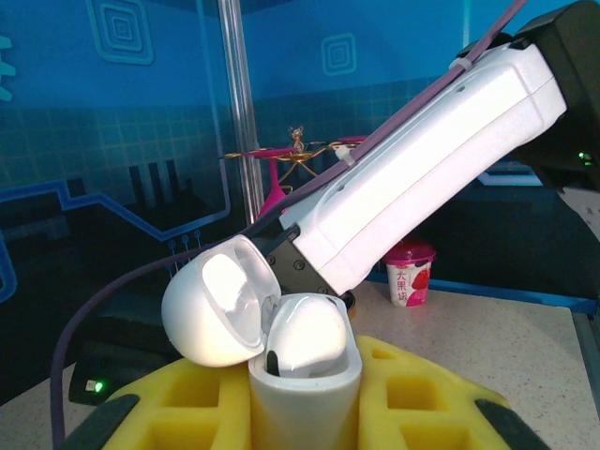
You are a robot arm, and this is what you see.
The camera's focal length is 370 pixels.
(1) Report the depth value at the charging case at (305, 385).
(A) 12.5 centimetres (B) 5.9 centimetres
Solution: (B)
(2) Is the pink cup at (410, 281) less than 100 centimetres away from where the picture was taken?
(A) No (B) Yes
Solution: (B)
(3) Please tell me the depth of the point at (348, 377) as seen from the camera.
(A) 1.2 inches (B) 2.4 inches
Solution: (B)
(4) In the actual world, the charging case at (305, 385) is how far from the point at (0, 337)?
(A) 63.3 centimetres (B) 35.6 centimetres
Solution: (A)
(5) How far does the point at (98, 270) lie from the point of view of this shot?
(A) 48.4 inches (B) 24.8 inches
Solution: (B)
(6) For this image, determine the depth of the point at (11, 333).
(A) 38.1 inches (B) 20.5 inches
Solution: (B)
